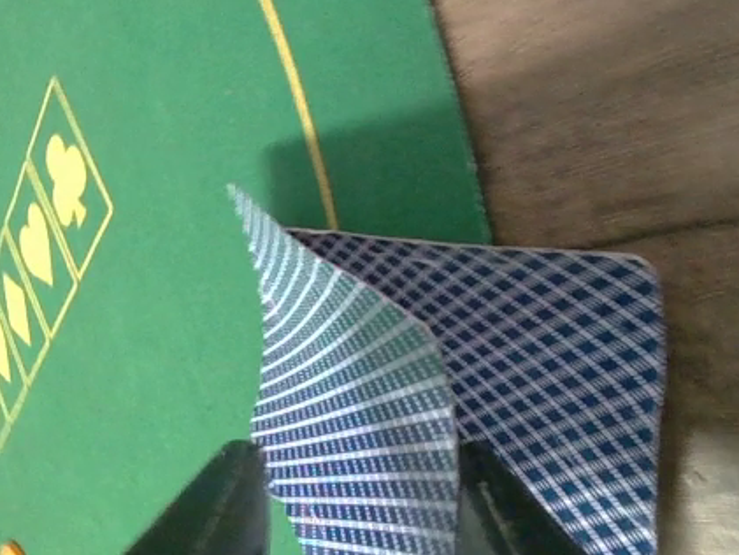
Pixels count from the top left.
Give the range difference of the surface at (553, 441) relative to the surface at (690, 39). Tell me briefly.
The gap is 2.0 cm.
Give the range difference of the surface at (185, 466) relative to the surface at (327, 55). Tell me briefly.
The gap is 7.5 cm.
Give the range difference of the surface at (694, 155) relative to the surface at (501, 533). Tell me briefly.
The gap is 2.0 cm.
